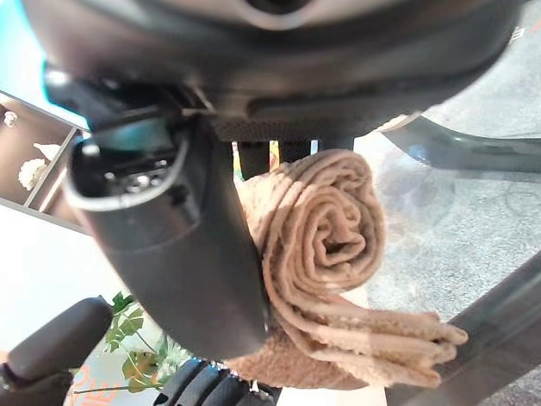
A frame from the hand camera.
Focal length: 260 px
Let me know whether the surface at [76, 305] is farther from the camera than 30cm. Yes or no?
No.
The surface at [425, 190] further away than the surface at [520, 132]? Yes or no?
Yes.
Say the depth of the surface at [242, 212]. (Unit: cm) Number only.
7.4
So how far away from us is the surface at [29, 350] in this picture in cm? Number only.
11.7
